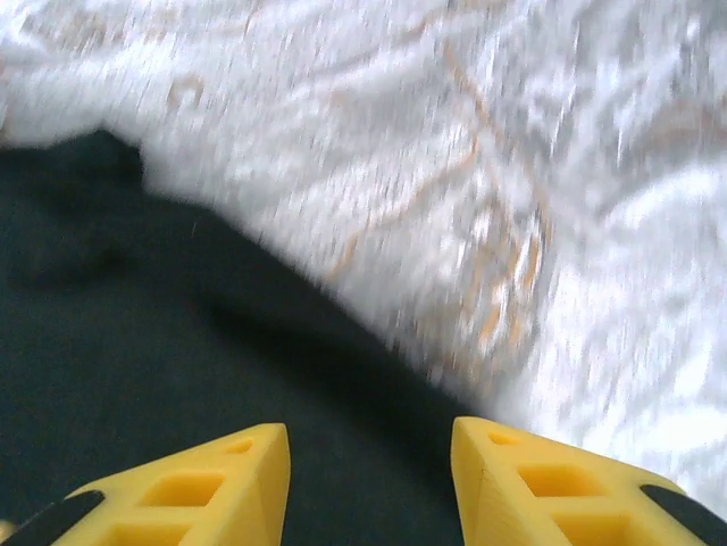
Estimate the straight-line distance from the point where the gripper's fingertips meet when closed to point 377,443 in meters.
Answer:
0.053

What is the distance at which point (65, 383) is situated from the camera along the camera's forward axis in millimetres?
136

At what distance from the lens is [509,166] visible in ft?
0.513

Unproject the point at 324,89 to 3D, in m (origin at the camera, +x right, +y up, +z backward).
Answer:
(-0.015, 0.067, -0.160)

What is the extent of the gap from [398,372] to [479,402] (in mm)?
36

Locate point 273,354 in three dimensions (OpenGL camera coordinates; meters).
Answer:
(-0.030, -0.026, -0.143)

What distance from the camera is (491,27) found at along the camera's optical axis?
155 millimetres

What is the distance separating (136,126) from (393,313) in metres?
0.119

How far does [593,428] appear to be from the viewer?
158 mm

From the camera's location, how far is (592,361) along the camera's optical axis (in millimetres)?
157

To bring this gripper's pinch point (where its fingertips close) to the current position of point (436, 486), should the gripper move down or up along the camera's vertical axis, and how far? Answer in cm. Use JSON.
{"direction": "down", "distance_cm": 3.2}

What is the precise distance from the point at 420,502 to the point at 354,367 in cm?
4.7

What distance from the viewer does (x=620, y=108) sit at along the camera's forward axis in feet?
0.501

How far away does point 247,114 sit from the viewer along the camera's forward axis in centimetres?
16.3

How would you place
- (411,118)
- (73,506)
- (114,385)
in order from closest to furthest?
(73,506)
(114,385)
(411,118)

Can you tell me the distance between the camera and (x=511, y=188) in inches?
6.17

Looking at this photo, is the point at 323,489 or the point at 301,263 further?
the point at 301,263

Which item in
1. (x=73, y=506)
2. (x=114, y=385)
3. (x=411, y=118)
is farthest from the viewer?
(x=411, y=118)

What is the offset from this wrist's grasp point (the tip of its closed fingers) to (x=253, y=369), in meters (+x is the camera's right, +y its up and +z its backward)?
(-0.037, 0.005, -0.049)

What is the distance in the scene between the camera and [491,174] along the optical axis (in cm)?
15.7

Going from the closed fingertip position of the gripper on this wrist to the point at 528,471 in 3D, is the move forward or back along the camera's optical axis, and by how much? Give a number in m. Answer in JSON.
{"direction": "back", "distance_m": 0.023}

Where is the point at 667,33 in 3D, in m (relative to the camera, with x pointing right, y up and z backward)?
(0.104, 0.082, -0.150)

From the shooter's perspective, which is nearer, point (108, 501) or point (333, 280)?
point (108, 501)

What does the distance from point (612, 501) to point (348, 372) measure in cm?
9.6

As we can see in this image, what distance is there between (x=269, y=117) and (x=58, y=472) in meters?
0.141
